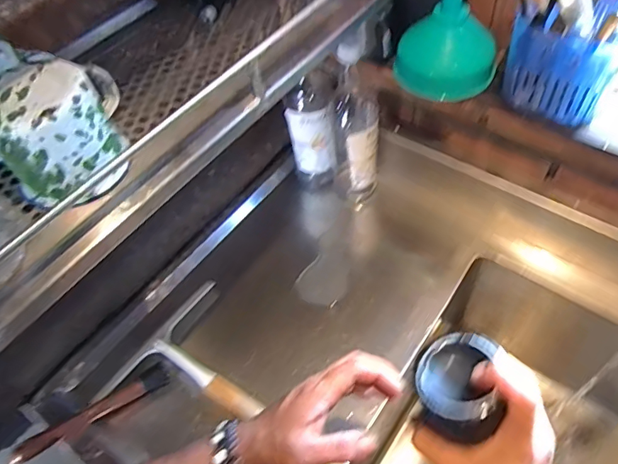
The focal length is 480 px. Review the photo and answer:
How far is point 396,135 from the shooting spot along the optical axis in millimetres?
796

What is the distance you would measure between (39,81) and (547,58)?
51.9 centimetres

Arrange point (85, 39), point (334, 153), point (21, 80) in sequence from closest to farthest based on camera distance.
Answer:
point (21, 80) < point (85, 39) < point (334, 153)

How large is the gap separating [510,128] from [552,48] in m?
0.163

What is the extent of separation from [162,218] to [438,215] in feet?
1.509

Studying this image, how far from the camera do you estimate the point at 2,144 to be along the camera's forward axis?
1.093 feet

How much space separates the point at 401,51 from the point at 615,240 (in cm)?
41.0

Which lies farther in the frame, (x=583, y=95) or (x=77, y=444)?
(x=77, y=444)

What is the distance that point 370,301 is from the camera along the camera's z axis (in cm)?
74.9

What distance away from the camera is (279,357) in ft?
2.362

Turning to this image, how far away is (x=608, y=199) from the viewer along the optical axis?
65.2 cm

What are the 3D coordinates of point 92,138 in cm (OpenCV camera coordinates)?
(-15.9, -7.0, 36.3)

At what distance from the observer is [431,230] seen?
0.861 meters

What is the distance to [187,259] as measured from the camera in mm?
808

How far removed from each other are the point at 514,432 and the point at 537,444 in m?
0.035

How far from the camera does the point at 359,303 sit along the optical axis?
75.2 cm

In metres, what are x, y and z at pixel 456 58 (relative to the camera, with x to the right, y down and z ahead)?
(0.202, -0.238, 0.635)

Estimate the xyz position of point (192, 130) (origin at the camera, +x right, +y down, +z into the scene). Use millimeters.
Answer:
(-101, -91, 429)

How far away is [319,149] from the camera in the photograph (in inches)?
32.24

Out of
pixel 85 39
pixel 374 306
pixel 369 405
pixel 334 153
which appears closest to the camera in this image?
pixel 85 39

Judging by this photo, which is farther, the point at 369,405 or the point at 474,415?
the point at 369,405

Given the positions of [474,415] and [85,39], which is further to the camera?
[85,39]

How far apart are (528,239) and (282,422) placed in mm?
520
